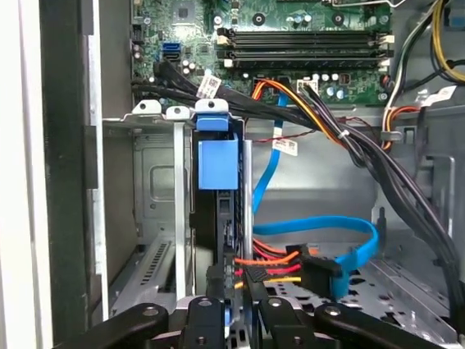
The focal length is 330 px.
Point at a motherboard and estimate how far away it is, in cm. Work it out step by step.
Location: (242, 20)
Edge pixels: (131, 29), (389, 29)
Span in pixels = 389 - 131 = 258 px
True span: about 24.3 cm
Distance from the camera = focal length * true span / span in pixels = 330 * 24.3 / 258 = 31.1 cm
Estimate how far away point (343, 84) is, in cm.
30.5
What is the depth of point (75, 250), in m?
0.160
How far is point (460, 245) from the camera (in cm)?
17.8
